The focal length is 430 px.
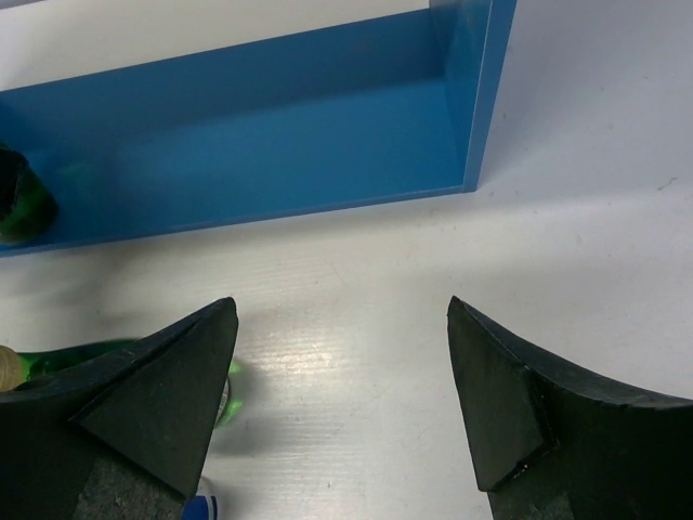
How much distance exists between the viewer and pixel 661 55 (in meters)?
0.37

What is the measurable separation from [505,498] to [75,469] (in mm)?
83

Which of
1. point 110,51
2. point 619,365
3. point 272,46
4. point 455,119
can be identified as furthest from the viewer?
point 110,51

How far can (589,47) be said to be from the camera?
381mm

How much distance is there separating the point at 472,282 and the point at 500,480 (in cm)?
24.3

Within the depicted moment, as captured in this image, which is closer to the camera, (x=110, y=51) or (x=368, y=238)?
(x=368, y=238)

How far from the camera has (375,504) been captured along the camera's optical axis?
0.940 feet

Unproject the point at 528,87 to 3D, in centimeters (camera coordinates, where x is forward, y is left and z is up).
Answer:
(37.6, -15.5, 15.2)

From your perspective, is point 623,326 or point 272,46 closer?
point 623,326

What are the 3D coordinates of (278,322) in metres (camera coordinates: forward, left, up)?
(0.340, 0.061, -0.051)

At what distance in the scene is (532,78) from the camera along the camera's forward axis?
1.243ft

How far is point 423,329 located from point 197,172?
0.25 metres

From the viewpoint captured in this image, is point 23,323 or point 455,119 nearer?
point 455,119

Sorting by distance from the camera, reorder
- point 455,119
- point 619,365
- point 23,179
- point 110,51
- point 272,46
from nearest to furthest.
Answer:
point 619,365, point 455,119, point 23,179, point 272,46, point 110,51

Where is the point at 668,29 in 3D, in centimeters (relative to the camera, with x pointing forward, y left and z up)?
(37.4, -27.7, 20.2)

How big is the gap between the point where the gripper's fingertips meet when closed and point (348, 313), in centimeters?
18.7

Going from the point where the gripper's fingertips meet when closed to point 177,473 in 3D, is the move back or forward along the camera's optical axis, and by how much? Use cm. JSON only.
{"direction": "back", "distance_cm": 4.8}

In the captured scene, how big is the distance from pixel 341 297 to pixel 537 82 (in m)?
0.26

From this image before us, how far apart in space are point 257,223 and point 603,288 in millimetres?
280

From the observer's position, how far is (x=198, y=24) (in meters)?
0.46

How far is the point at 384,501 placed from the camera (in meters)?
0.29

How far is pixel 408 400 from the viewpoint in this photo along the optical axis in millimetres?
306

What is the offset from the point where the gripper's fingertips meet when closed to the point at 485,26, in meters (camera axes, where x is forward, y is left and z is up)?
(0.057, -0.069, 0.131)

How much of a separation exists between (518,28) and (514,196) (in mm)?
178

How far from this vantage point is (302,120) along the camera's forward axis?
392 millimetres

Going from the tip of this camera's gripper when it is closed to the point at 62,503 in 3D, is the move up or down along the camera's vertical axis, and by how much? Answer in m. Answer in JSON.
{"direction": "down", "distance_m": 0.021}

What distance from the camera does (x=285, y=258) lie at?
0.36m
